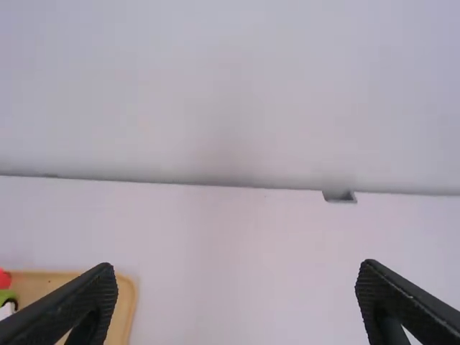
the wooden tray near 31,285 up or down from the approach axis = Down
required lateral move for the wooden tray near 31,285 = Left
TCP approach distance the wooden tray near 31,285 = 8.0 in
